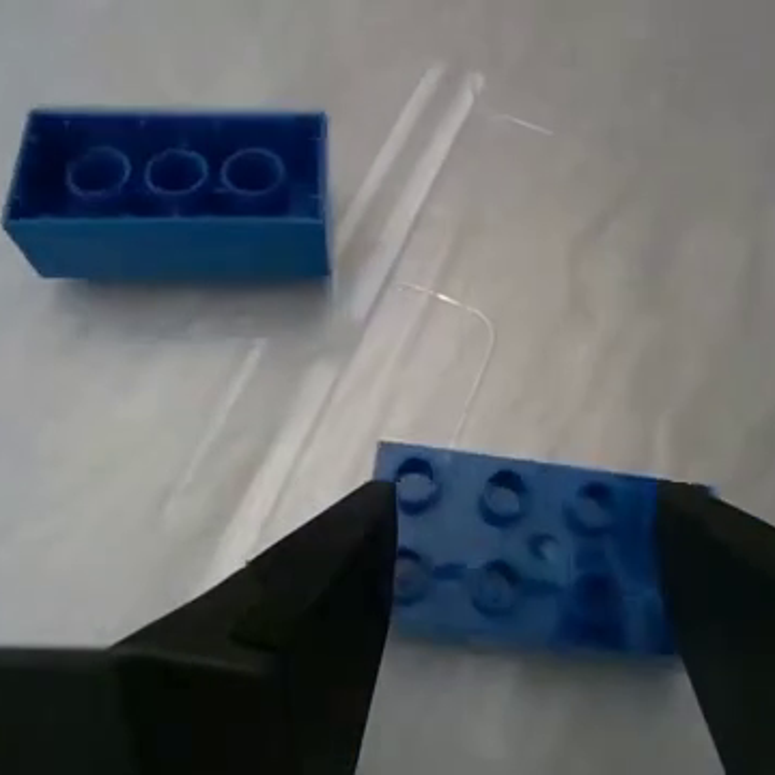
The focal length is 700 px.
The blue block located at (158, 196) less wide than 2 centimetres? No
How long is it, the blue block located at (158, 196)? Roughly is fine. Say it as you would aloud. Six centimetres
